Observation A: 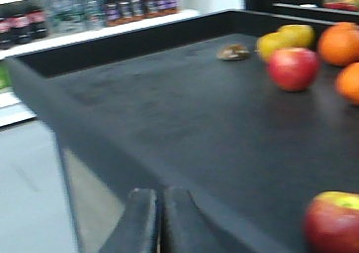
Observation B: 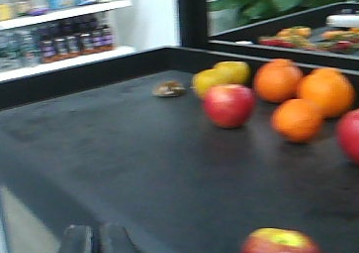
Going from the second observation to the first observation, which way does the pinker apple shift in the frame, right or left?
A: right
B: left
A: right
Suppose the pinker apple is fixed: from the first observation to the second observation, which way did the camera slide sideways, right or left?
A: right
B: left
A: right
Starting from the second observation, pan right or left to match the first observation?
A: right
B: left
B: left
